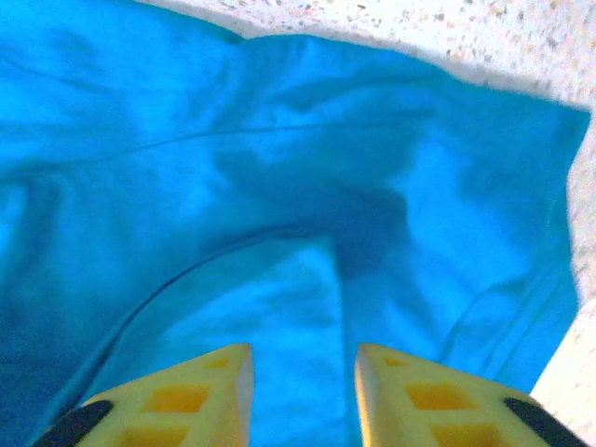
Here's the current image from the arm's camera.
### Distance of the point at (267, 264) from the lens, in centimeters? No need to be exact.
14

### Checking: how far is the point at (433, 196) from my camera right now, in centimeters? No need to be exact.
15

### How far is the point at (75, 121) from where the picture was taken, in centimeters? No need to be exact.
14

### Along the viewing direction, how far away is the point at (556, 176), in centimeters? No need to be exact.
15

### In the actual world, the point at (75, 121) is how far from the point at (92, 245), in centimeters? No need to be exact.
5

### How far does the point at (267, 264) sit from the point at (556, 176), in centimeters? No need to be exact.
12

